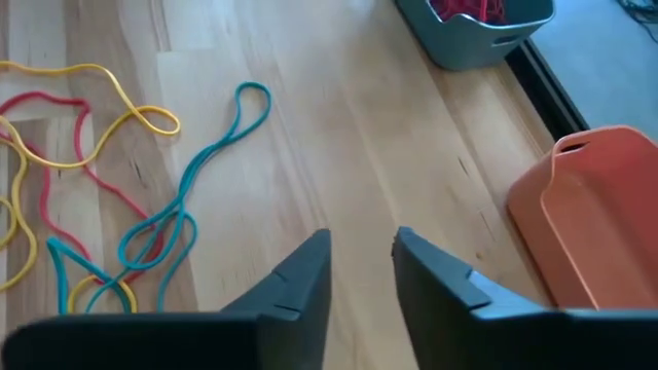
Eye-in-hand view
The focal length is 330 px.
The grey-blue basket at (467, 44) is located 23.2 centimetres from the end effector's fingertips.
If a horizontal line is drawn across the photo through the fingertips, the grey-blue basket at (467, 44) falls above it.
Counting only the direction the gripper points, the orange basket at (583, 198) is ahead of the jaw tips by 15.6 centimetres.
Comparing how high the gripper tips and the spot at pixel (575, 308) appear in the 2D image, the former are higher.
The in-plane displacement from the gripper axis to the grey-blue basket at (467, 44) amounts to 9.7 centimetres to the right and 6.8 centimetres up.
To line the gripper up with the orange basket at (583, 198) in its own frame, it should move 19.4 centimetres to the right and 5.1 centimetres down.
